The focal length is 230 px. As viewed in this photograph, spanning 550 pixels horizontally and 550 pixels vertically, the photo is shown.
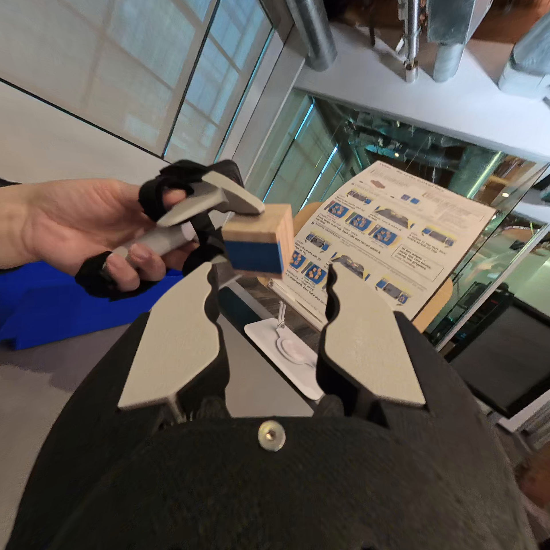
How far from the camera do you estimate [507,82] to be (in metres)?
1.954

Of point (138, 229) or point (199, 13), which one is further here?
point (199, 13)

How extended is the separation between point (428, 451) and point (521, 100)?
3243mm

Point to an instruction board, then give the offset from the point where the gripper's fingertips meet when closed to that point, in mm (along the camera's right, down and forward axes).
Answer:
(372,238), offset (199, -69, 324)

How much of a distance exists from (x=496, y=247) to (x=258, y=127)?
4070mm

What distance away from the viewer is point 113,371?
2.68 inches

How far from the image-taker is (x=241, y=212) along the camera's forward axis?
0.160m

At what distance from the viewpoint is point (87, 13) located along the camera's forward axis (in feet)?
5.908

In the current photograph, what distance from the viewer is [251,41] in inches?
109.59

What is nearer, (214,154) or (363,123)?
(214,154)

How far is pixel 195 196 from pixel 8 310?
28.8 cm

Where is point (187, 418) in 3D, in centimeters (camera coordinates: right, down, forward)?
(-2.6, 4.2, 6.7)

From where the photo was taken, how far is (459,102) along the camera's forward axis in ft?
7.245

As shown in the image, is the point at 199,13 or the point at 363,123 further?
the point at 363,123

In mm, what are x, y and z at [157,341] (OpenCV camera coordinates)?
(-40, 22, 78)

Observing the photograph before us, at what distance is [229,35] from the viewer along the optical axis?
258.2cm

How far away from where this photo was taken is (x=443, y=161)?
3650mm

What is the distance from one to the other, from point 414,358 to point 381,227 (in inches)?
18.07

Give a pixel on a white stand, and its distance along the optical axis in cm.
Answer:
[285, 351], 54.1 cm
